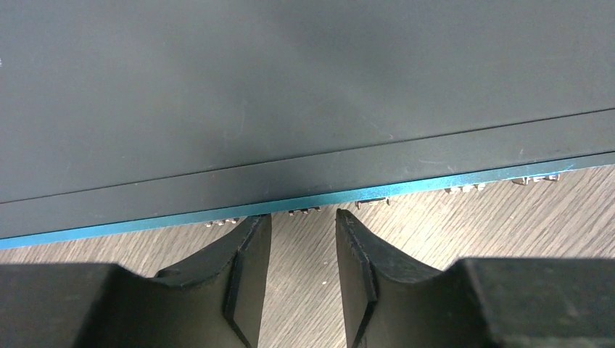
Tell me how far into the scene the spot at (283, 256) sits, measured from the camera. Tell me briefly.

Its depth is about 172 millimeters.

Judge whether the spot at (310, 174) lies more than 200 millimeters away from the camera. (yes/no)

no

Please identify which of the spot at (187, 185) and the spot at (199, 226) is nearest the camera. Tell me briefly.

The closer one is the spot at (187, 185).

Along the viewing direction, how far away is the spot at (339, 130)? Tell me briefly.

The camera is 120 millimeters from the spot at (339, 130).

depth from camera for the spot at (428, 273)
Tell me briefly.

72 millimeters.

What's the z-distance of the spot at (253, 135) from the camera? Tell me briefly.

Somewhere near 122 millimeters.

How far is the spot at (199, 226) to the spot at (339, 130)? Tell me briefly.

approx 100 millimeters

